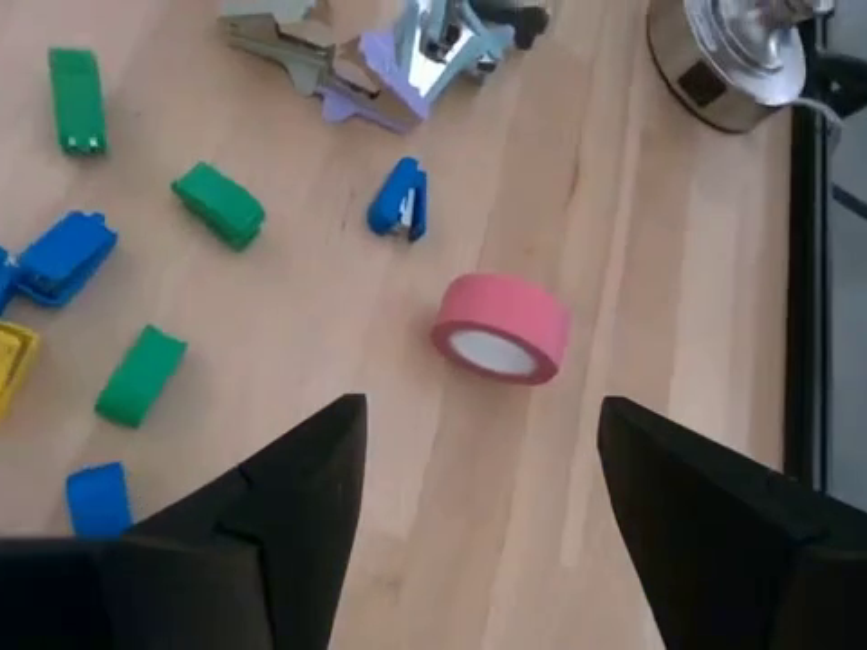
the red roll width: 5.7 centimetres
